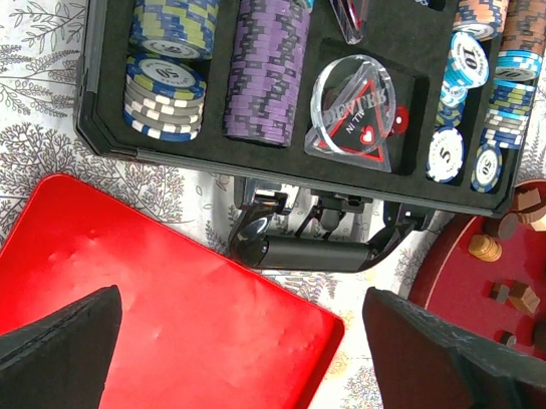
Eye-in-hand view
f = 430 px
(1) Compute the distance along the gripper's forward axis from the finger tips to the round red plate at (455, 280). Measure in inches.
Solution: 6.2 inches
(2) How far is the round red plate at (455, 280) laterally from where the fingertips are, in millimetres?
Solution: 200 millimetres right
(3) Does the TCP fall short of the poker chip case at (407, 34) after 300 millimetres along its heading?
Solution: no
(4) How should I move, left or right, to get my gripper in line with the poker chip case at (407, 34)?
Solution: right
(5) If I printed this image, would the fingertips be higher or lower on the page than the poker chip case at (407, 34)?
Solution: lower
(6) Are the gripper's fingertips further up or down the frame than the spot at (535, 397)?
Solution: up
